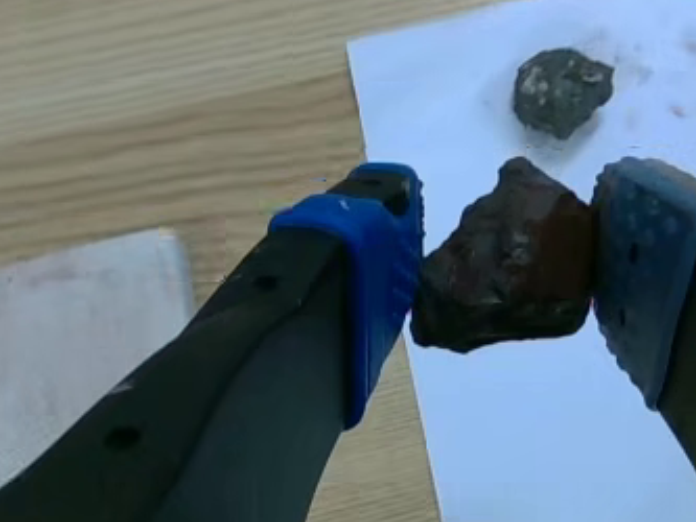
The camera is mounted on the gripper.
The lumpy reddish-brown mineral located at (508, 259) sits 12.8 cm from the camera.
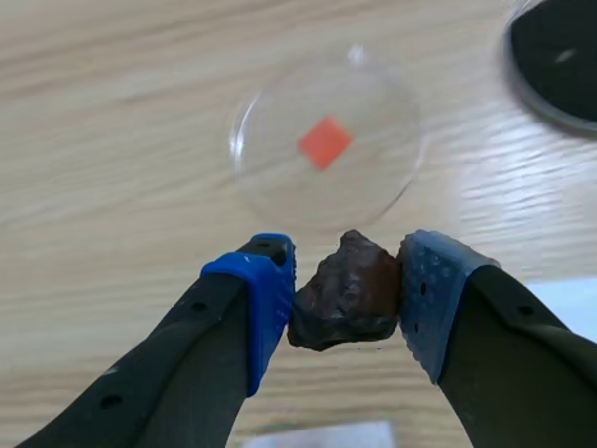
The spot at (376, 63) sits 25.1 cm from the camera.
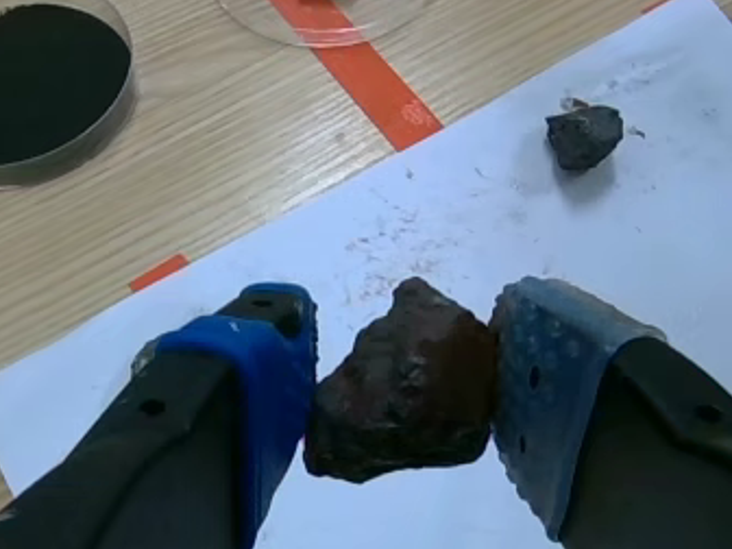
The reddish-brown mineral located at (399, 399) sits 12.0 cm from the camera.
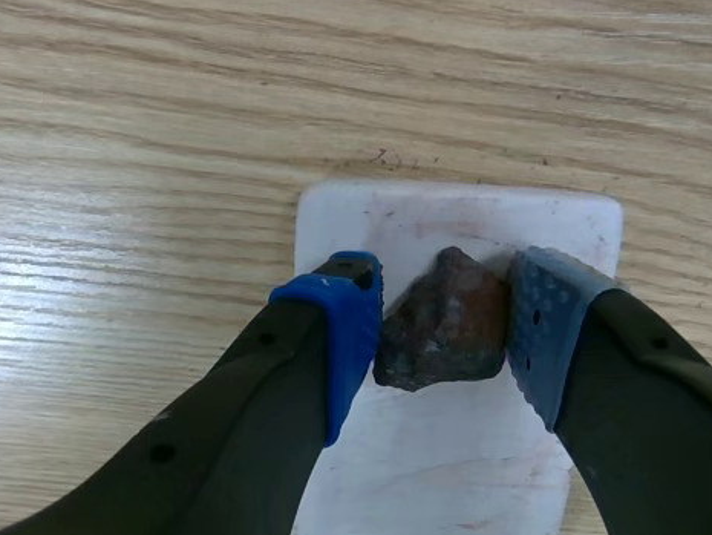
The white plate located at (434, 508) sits 13.5 cm from the camera.
